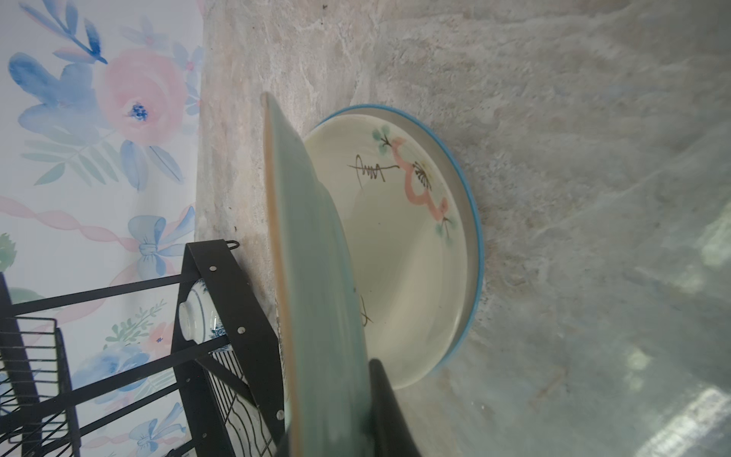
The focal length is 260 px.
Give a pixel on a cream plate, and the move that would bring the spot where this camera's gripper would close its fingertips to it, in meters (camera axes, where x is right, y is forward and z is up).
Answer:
[396, 245], offset (0.038, 0.095, 0.039)

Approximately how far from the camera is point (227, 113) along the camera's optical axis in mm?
388

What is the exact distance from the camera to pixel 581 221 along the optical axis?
5.06 inches

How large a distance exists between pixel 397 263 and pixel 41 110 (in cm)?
54.9

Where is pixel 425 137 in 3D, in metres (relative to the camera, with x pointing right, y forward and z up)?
(0.048, 0.155, 0.052)

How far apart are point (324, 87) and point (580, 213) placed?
0.708 ft

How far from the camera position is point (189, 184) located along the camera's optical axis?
1.778ft

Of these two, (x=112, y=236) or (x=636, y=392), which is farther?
(x=112, y=236)

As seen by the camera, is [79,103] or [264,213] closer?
[264,213]

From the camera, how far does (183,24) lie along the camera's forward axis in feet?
1.45

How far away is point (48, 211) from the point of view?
420 millimetres

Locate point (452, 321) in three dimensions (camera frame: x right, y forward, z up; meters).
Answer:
(0.062, 0.149, -0.051)

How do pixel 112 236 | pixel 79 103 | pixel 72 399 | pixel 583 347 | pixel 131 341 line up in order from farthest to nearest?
pixel 131 341 > pixel 112 236 > pixel 79 103 > pixel 72 399 > pixel 583 347

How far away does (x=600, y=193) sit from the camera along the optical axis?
0.404 ft

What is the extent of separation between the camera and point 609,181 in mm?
121

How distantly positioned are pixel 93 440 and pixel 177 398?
17.5 centimetres

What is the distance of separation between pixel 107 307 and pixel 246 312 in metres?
0.43

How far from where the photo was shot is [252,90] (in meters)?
0.33
